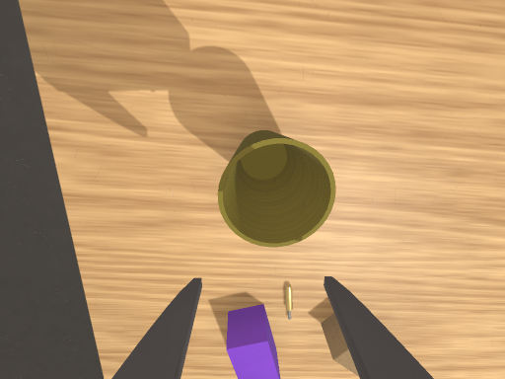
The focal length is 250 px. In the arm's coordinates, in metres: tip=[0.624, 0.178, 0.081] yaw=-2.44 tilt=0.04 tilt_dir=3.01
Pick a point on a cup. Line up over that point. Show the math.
Cup: at (275, 189)
Going straight down, the gripper lands at: (253, 196)
Error right in the picture ≈ 0.018 m
Error up in the picture ≈ 0.019 m
Picture right, in the arm's axes = (cos(yaw), sin(yaw)) = (cos(-2.44), sin(-2.44)) = (-0.764, -0.645)
Picture up, in the arm's axes = (-sin(yaw), cos(yaw)) = (0.645, -0.764)
Move = error right × picture right + error up × picture up = 0.018 × (-0.764, -0.645) + 0.019 × (0.645, -0.764) = (-0.001, -0.026) m
Goal = tip + move = (0.624, 0.178) + (-0.001, -0.026) = (0.623, 0.152) m
Distance to move = √((-0.001)² + (-0.026)²) = 0.026 m
Lined up before moving (within 0.02 m)? 0.026 ≥ 0.02, so no
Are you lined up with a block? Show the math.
Block: at (252, 343)
Going straight down, the gripper lands at: (253, 196)
Error right in the picture ≈ -0.003 m
Error up in the picture ≈ -0.146 m
Picture right, in the arm's axes = (cos(yaw), sin(yaw)) = (cos(-2.44), sin(-2.44)) = (-0.764, -0.645)
Picture up, in the arm's axes = (-sin(yaw), cos(yaw)) = (0.645, -0.764)
Move = error right × picture right + error up × picture up = -0.003 × (-0.764, -0.645) + (-0.146) × (0.645, -0.764) = (-0.092, 0.113) m
Goal = tip + move = (0.624, 0.178) + (-0.092, 0.113) = (0.532, 0.291) m
Distance to move = √((-0.092)² + 0.113²) = 0.146 m
Lined up (within 0.02 m)? 0.146 ≥ 0.02, so no
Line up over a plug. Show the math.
Plug: at (289, 299)
Going straight down, the gripper lands at: (253, 196)
Error right in the picture ≈ 0.042 m
Error up in the picture ≈ -0.128 m
Picture right, in the arm's axes = (cos(yaw), sin(yaw)) = (cos(-2.44), sin(-2.44)) = (-0.764, -0.645)
Picture up, in the arm's axes = (-sin(yaw), cos(yaw)) = (0.645, -0.764)
Move = error right × picture right + error up × picture up = 0.042 × (-0.764, -0.645) + (-0.128) × (0.645, -0.764) = (-0.115, 0.071) m
Goal = tip + move = (0.624, 0.178) + (-0.115, 0.071) = (0.509, 0.249) m
Distance to move = √((-0.115)² + 0.071²) = 0.135 m
Lined up before moving (within 0.02 m)? 0.135 ≥ 0.02, so no
